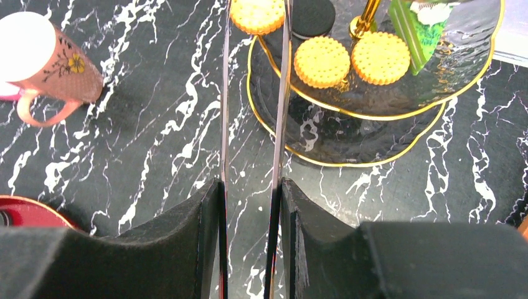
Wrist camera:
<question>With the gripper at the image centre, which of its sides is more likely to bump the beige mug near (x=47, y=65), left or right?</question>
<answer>Left</answer>
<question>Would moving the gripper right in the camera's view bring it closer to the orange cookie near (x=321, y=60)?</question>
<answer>Yes</answer>
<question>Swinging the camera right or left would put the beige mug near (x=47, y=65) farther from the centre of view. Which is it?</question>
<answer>Right</answer>
